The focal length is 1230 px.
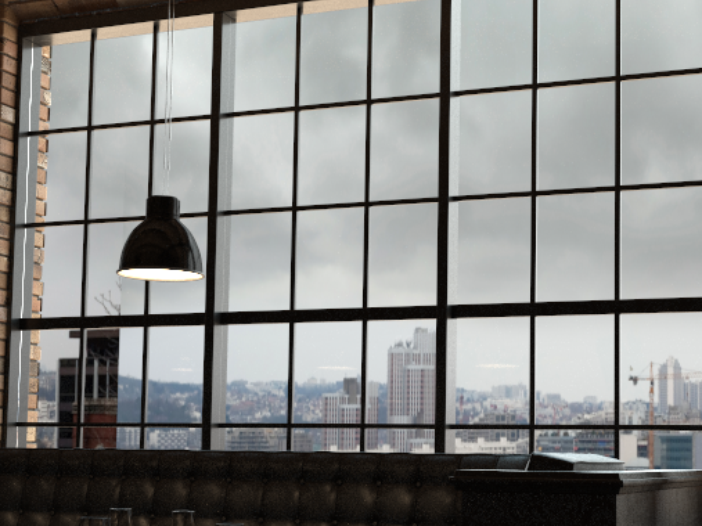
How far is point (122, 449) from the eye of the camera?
5.72 meters

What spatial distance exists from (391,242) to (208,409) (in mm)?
1227

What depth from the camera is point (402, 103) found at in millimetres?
6008

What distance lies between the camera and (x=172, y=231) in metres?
4.08

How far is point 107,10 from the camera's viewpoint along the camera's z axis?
6.73 meters

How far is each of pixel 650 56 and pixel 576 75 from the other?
34 centimetres

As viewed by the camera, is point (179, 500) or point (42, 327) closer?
point (179, 500)

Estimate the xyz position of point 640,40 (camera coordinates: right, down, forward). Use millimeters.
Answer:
(1308, -1001, 5578)

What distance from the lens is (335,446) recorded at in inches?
231

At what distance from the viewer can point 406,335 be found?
19.1 ft

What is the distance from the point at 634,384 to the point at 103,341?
280cm

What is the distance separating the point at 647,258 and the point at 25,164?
343cm

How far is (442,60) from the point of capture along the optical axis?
231 inches

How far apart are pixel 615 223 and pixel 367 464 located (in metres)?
1.55

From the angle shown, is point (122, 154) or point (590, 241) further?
point (122, 154)

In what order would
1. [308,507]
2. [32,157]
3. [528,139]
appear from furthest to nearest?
[32,157]
[528,139]
[308,507]

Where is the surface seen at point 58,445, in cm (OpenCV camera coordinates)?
(-154, 96, 651)

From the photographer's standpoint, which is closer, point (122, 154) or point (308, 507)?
point (308, 507)

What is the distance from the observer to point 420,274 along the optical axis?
5.83m

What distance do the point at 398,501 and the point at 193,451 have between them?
1.05m

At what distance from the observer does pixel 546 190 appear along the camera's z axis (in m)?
5.64

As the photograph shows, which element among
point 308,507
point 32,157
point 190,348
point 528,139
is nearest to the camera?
point 308,507

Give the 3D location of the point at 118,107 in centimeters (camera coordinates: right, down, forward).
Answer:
(-122, -82, 668)
